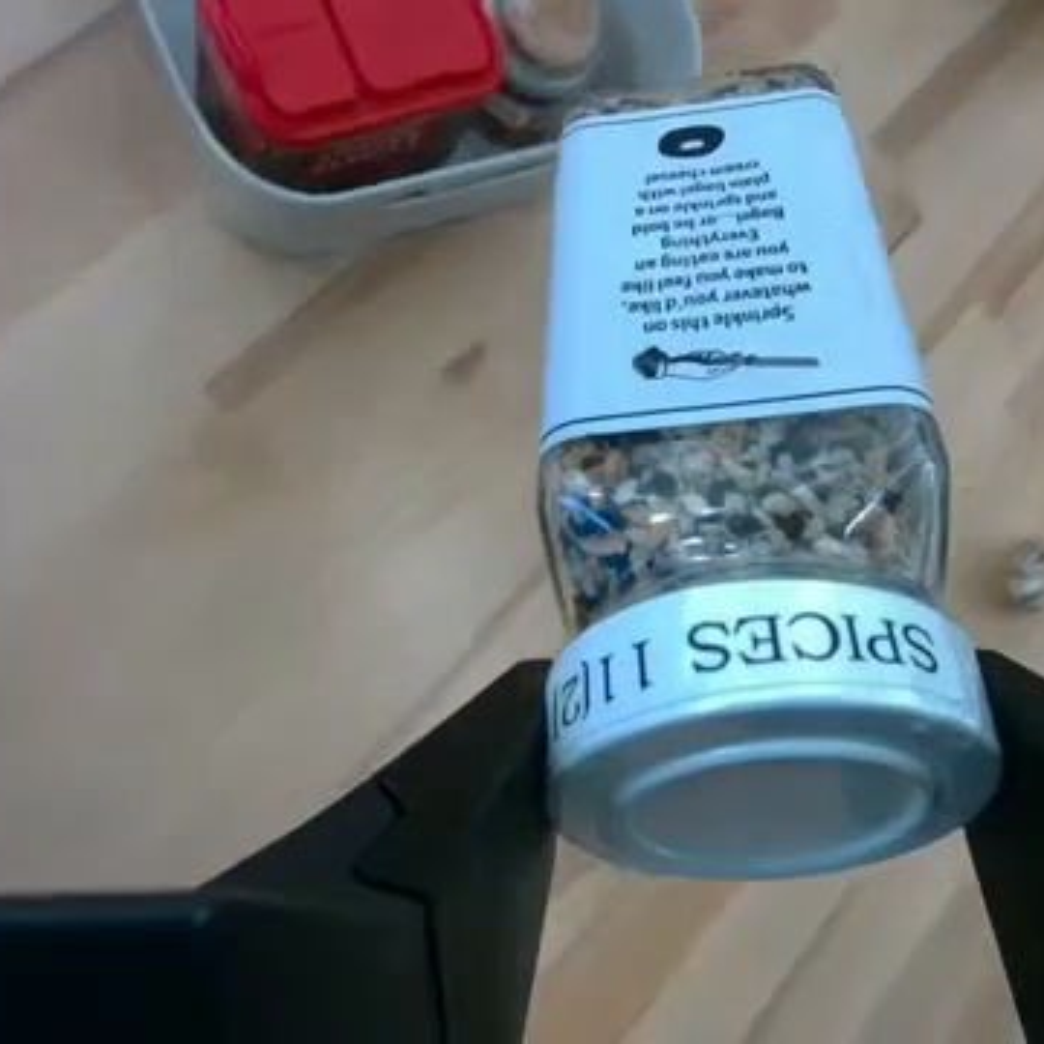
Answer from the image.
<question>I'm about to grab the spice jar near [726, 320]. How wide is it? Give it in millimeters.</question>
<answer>41 mm</answer>
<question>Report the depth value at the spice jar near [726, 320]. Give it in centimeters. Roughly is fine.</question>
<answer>10 cm</answer>
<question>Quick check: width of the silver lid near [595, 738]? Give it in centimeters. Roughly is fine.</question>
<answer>4 cm</answer>
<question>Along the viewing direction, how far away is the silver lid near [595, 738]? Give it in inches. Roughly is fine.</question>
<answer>3 in</answer>
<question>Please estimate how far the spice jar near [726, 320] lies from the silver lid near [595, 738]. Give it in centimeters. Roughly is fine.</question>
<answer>5 cm</answer>
